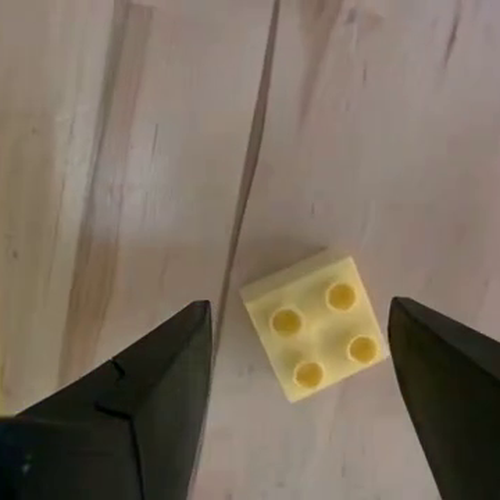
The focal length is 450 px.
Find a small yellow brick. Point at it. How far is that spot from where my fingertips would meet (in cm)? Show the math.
Where the fingertips would meet: pixel (310, 325), depth ≈ 10.9 cm
Small yellow brick: pixel (314, 322), depth ≈ 12.5 cm
Ahead = object depth - fingertip depth = 12.5 - 10.9 = 1.6 cm
Right of the fingertips ≈ 0.3 cm
Down from the fingertips ≈ 0.2 cm
Total distance = √(ahead² + right² + down²) = √(1.6² + 0.3² + 0.2²) = 1.6 cm
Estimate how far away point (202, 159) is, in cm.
13.4
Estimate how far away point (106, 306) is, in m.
0.14
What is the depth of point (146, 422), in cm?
6.3
